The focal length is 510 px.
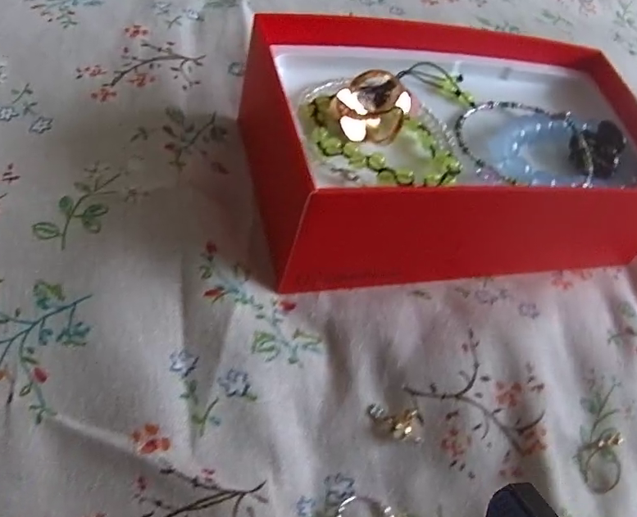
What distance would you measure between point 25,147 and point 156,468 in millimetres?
145

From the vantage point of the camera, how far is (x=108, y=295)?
0.195 meters

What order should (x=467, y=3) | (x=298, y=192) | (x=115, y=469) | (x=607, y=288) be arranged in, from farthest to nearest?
1. (x=467, y=3)
2. (x=607, y=288)
3. (x=298, y=192)
4. (x=115, y=469)

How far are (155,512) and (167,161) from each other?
0.136 m

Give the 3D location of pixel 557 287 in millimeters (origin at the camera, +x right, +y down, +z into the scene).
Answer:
(104, 11, 247)

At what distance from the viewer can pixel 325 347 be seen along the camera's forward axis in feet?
0.678

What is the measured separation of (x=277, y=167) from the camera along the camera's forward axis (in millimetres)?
209

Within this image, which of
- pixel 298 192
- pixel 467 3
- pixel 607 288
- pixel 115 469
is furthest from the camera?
pixel 467 3

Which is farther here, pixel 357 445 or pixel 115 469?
pixel 357 445

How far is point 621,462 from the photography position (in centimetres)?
20.5

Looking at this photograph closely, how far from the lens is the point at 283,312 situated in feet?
0.693

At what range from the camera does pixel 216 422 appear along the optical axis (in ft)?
0.592

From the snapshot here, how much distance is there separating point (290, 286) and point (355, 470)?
6.8cm

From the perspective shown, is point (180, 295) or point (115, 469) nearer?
point (115, 469)

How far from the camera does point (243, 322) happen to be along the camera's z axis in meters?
0.201

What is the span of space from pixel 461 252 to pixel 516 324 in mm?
37

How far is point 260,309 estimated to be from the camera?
0.207 m

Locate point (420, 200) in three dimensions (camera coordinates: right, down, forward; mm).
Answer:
(33, -19, 189)

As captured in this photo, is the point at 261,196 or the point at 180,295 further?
the point at 261,196

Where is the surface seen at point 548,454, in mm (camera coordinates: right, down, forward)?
(85, 69, 200)

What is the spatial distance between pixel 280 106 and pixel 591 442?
0.552 ft

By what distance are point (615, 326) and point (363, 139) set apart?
137 mm

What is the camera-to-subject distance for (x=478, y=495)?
7.38 inches
